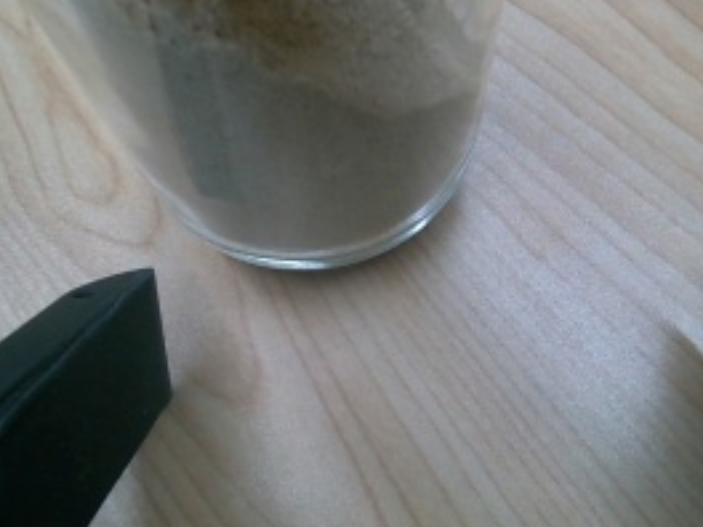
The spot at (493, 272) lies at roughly 14 centimeters from the camera.
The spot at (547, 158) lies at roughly 15 centimeters from the camera.
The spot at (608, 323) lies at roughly 13 centimeters from the camera.
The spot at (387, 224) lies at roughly 12 centimeters from the camera.
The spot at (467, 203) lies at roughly 15 centimeters from the camera.
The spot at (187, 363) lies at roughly 13 centimeters from the camera.
